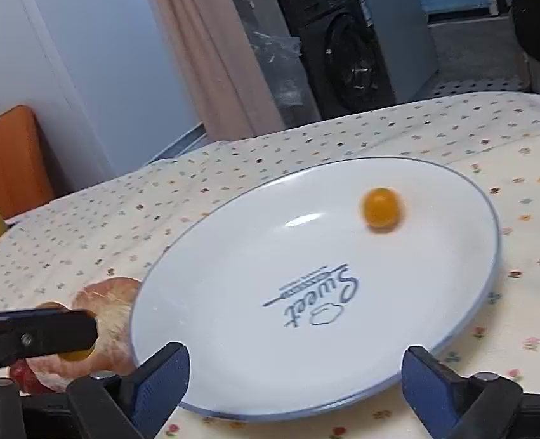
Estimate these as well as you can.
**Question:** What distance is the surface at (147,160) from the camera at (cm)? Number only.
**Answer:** 119.2

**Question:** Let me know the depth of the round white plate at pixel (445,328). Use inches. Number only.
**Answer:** 7.1

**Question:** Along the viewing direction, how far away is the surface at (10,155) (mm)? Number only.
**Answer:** 1139

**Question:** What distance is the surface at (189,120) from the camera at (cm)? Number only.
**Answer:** 129.9

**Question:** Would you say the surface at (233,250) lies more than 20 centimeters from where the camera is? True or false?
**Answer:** True

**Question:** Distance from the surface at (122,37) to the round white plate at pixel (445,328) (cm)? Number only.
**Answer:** 114.9

